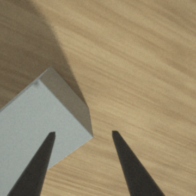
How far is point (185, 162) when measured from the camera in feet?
0.66

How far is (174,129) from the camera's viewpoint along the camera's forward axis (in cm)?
18.4

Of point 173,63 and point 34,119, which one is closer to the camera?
point 34,119

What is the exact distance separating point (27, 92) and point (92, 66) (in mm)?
68

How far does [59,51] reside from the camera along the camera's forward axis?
0.14 meters

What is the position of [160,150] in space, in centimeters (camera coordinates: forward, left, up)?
(19.2, -6.8, -5.8)

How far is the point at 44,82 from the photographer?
0.340ft

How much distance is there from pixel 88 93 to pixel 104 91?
0.02 m

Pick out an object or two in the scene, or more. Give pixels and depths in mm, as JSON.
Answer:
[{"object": "block", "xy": [19, 137], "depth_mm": 112}]

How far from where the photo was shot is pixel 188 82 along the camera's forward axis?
0.550 feet

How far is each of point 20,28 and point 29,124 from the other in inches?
3.20

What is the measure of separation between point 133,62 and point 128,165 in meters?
0.11

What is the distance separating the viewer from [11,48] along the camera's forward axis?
0.14 metres

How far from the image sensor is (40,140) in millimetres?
114

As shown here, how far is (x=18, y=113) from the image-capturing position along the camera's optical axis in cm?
10.6

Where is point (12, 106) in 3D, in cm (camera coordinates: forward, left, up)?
(10.4, 5.5, -0.6)
